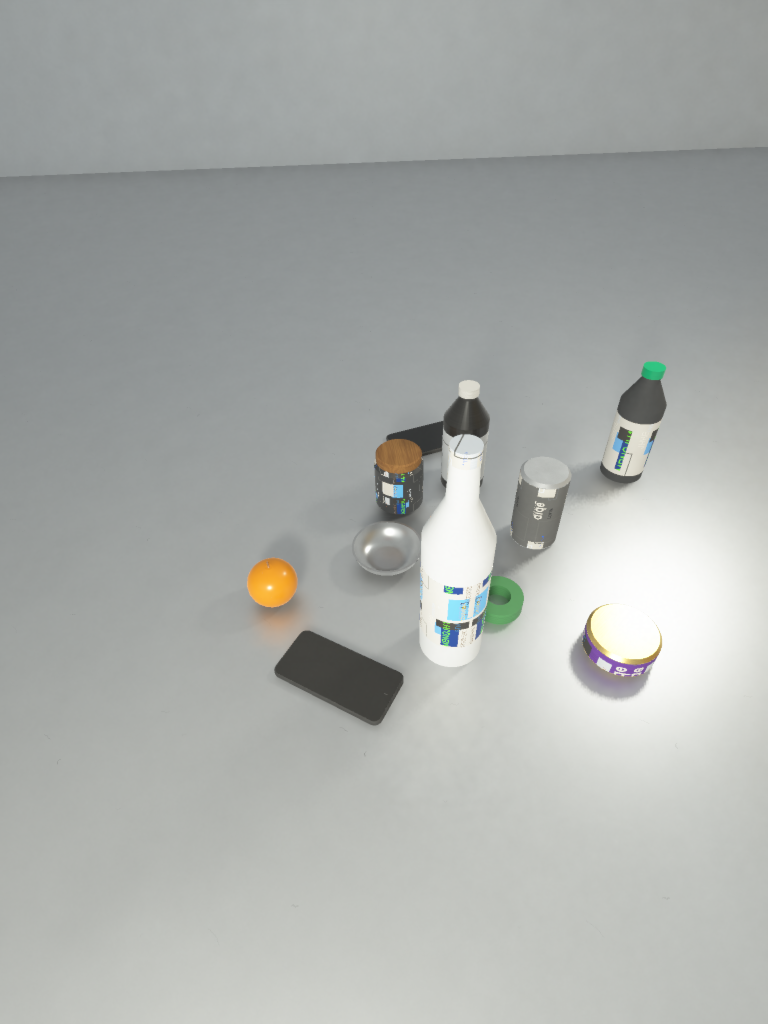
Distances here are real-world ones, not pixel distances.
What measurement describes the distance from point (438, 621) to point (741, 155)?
9.282 feet

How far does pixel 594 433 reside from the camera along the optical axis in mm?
1003

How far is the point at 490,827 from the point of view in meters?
0.55

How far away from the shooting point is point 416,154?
98.70 inches

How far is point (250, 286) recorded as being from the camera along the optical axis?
153.8cm

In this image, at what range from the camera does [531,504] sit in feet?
2.46

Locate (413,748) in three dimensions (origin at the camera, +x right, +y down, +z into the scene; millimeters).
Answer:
(32, 253, 605)

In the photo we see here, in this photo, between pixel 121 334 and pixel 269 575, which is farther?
pixel 121 334

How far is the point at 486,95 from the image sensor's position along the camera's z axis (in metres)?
2.36

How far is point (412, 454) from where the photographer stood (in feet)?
2.68

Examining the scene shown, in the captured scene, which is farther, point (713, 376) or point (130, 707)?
point (713, 376)

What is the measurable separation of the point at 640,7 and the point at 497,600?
265.1 centimetres

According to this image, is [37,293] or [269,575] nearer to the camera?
[269,575]

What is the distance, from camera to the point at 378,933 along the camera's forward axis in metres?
0.49

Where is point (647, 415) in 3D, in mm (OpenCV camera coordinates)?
(381, -139, 815)

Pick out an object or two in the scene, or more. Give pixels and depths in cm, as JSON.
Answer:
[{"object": "can", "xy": [621, 640], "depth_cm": 65.3}, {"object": "jar", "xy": [399, 476], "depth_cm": 81.1}]

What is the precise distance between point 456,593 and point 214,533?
0.43m

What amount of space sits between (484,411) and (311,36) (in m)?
2.27
